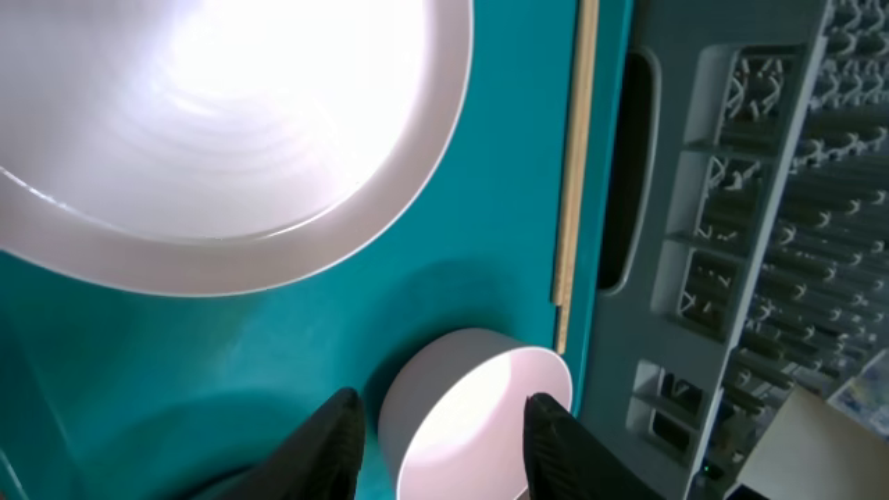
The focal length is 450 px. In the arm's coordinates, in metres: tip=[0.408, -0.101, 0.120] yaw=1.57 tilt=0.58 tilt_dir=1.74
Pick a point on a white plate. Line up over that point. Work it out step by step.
White plate: pixel (227, 127)
Where the gripper would land: (291, 247)
Error right in the picture ≈ -0.016 m
Error up in the picture ≈ 0.049 m
Picture right, in the arm's axes = (cos(yaw), sin(yaw)) = (cos(1.57), sin(1.57)) = (0.001, 1.000)
Picture up, in the arm's axes = (-sin(yaw), cos(yaw)) = (-1.000, 0.001)
Move = error right × picture right + error up × picture up = -0.016 × (0.001, 1.000) + 0.049 × (-1.000, 0.001) = (-0.049, -0.016) m
Goal = tip + move = (0.408, -0.101) + (-0.049, -0.016) = (0.359, -0.117) m
Length of the move = √((-0.049)² + (-0.016)²) = 0.052 m
Lined up to begin with (within 0.02 m)? 0.052 ≥ 0.02, so no
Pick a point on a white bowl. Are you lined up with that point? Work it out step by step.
White bowl: pixel (452, 414)
Where the gripper would land: (291, 247)
Error right in the picture ≈ 0.088 m
Error up in the picture ≈ -0.132 m
Picture right, in the arm's axes = (cos(yaw), sin(yaw)) = (cos(1.57), sin(1.57)) = (0.001, 1.000)
Picture up, in the arm's axes = (-sin(yaw), cos(yaw)) = (-1.000, 0.001)
Move = error right × picture right + error up × picture up = 0.088 × (0.001, 1.000) + (-0.132) × (-1.000, 0.001) = (0.132, 0.088) m
Goal = tip + move = (0.408, -0.101) + (0.132, 0.088) = (0.540, -0.013) m
Length of the move = √(0.132² + 0.088²) = 0.159 m
Lined up (within 0.02 m)? 0.159 ≥ 0.02, so no
